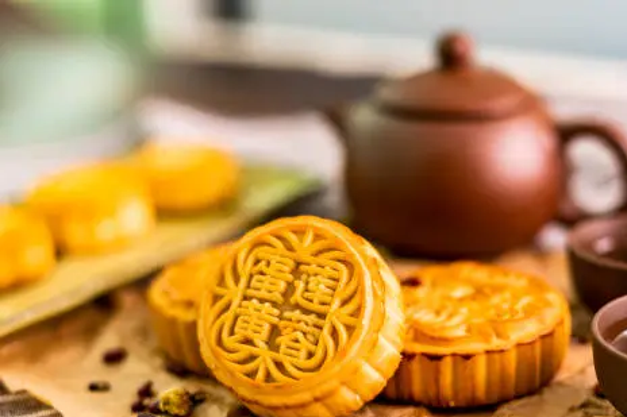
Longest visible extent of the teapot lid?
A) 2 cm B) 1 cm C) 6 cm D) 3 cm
C) 6 cm
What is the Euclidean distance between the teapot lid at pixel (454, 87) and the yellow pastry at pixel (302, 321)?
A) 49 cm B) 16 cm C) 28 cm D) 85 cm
B) 16 cm
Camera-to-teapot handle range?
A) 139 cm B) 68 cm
B) 68 cm
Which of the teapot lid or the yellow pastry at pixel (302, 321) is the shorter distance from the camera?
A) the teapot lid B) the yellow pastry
B) the yellow pastry
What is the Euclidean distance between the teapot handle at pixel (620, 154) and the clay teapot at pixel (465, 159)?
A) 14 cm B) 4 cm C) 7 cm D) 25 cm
C) 7 cm
